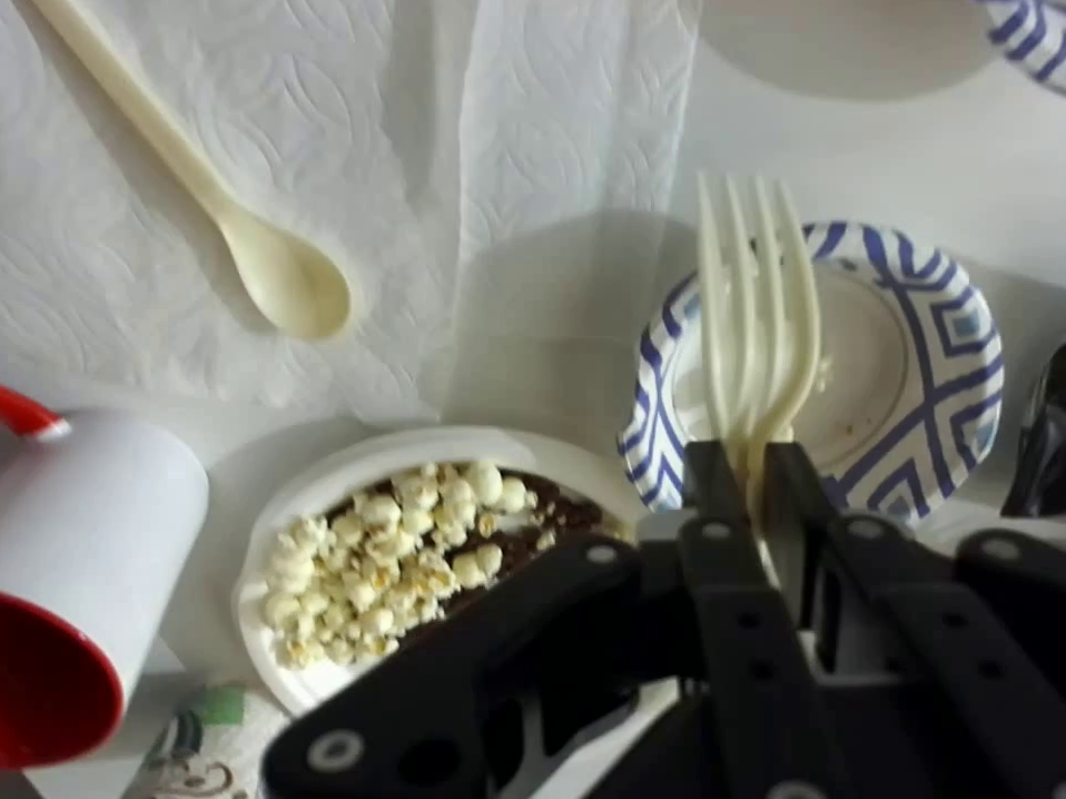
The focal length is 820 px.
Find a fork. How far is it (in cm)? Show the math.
Location: (746, 412)
Edge pixels: (701, 351), (821, 347)
Size in pixels = sqrt((821 - 701)^2 + (351 - 347)^2) = 120 px
True size: about 2.5 cm
Distance from the camera = focal length * true size / size in pixels = 820 * 2.5 / 120 = 17.1 cm
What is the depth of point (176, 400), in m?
0.34
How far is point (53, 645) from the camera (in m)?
0.32
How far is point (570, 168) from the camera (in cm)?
30.1
